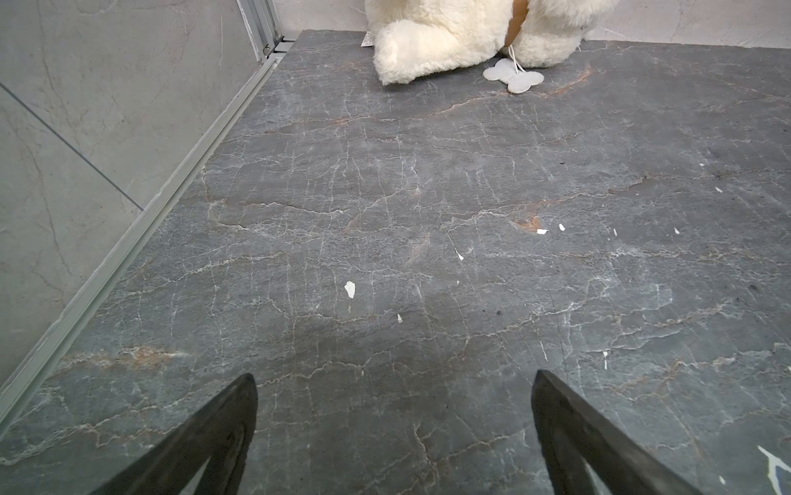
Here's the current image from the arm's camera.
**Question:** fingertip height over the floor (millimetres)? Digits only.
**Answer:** 46

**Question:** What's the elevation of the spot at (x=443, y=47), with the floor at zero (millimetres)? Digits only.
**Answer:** 37

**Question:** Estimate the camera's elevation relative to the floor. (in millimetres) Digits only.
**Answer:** 153

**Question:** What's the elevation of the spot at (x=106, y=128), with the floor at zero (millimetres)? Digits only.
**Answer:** 19

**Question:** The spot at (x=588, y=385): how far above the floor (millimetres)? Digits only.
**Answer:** 0

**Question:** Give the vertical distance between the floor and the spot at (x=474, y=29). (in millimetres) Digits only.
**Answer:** 48

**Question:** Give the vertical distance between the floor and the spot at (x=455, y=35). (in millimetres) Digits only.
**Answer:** 44

